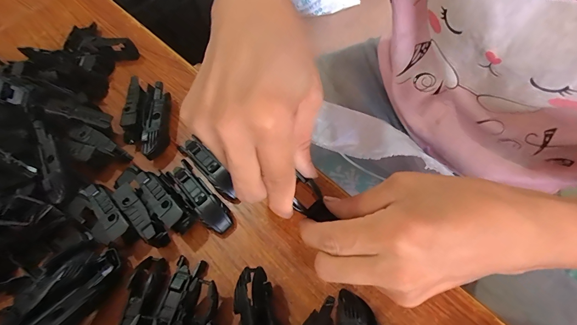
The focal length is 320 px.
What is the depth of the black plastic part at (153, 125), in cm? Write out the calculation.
Edge pixels: (157, 81), (153, 159)
Actual size ≈ 6.8 cm
Size in pixels = √((157 - 153)² + (159 - 81)²) = 78 px
Depth = focal length · actual size / size in pixels = 320 · 6.8 / 78 = 27.9 cm
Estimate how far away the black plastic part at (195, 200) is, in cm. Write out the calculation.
Edge pixels: (174, 169), (228, 230)
Actual size ≈ 6.3 cm
Size in pixels = √((228 - 174)² + (230 - 169)²) = 81 px
Depth = focal length · actual size / size in pixels = 320 · 6.3 / 81 = 24.9 cm
